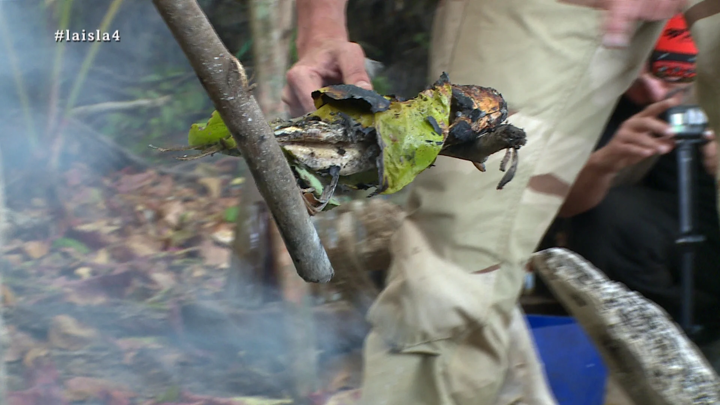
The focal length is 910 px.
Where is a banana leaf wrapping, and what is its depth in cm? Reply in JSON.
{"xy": [381, 137], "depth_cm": 93.6}
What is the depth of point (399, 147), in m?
0.948
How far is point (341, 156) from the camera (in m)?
0.927
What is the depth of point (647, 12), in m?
1.268
